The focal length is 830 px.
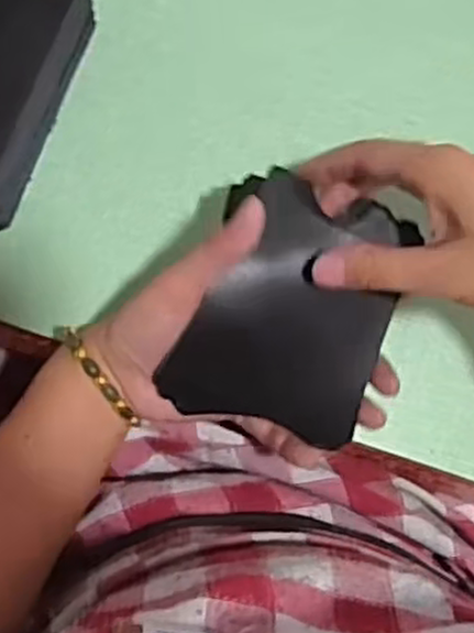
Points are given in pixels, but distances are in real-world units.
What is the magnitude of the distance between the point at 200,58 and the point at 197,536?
26.1cm

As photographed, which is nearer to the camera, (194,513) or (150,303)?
(150,303)

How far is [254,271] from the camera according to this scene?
0.400m

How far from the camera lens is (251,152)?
47.4 cm

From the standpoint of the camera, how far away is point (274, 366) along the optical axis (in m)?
0.414

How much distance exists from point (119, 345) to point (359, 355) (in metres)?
0.119

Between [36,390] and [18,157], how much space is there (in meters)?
0.119

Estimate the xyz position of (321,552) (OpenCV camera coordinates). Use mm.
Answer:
(39, 109, 376)

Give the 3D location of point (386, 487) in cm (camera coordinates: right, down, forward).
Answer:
(8.6, 9.8, 46.8)

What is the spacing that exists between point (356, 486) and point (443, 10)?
10.84 inches

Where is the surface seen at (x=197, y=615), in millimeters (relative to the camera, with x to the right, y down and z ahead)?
(-15, 111, 297)

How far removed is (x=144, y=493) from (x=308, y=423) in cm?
10.1

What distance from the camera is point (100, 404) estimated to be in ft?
1.341

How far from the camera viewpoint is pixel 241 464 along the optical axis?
46.6 cm

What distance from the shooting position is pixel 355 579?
1.157ft

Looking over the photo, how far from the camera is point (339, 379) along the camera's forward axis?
0.415 meters

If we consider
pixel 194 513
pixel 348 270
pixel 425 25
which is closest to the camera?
pixel 348 270

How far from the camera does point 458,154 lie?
1.197 feet

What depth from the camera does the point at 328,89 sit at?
48.4 centimetres

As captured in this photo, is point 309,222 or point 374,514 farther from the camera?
point 374,514

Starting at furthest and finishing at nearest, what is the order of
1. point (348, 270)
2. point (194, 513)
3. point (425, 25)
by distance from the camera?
point (425, 25)
point (194, 513)
point (348, 270)

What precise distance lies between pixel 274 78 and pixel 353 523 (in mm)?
252
